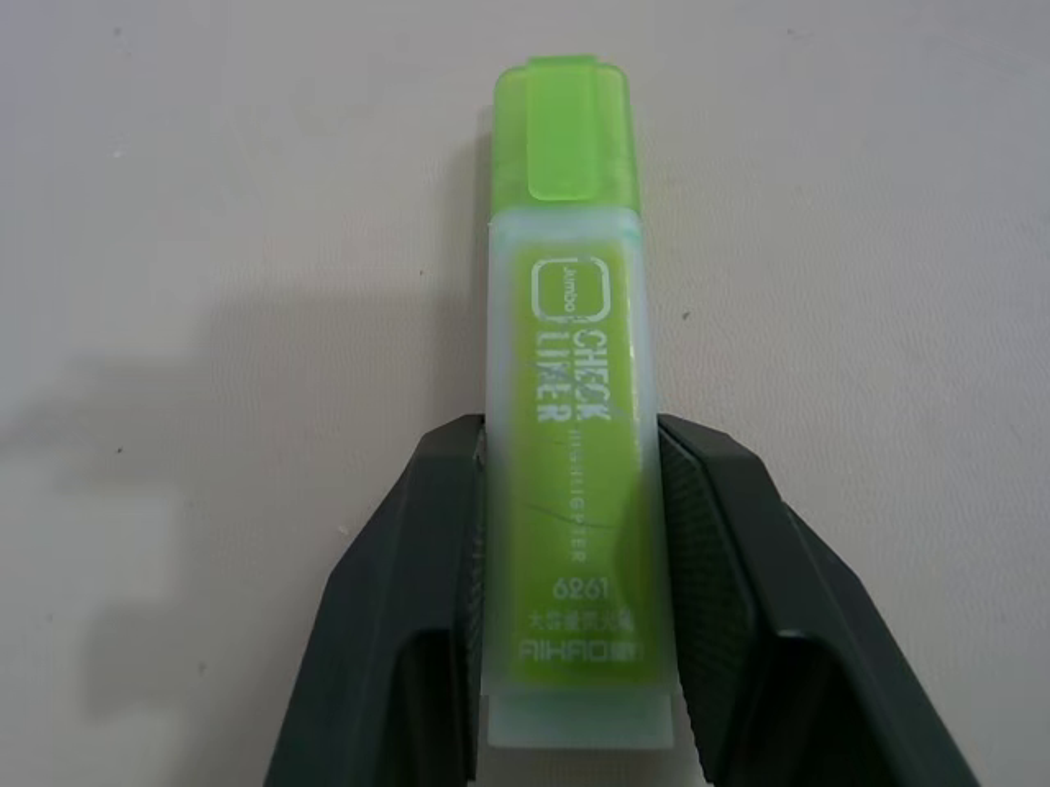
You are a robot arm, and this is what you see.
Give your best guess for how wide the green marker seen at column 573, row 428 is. 24 millimeters.
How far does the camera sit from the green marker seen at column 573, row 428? 88 millimeters.
